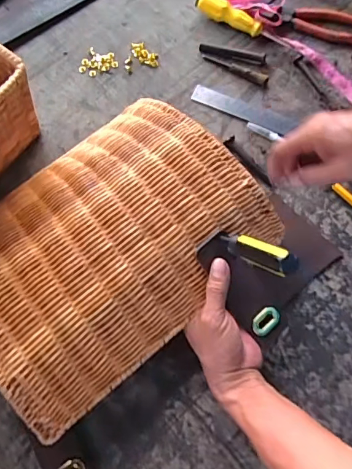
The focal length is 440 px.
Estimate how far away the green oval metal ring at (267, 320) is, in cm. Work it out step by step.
Edge pixels: (253, 333), (278, 310)
Physical size ≈ 3.4 cm
Apparent size = √((278 − 253)² + (333 − 310)²) = 34 px
Depth = focal length × physical size / apparent size = 440 × 3.4 / 34 = 44.0 cm
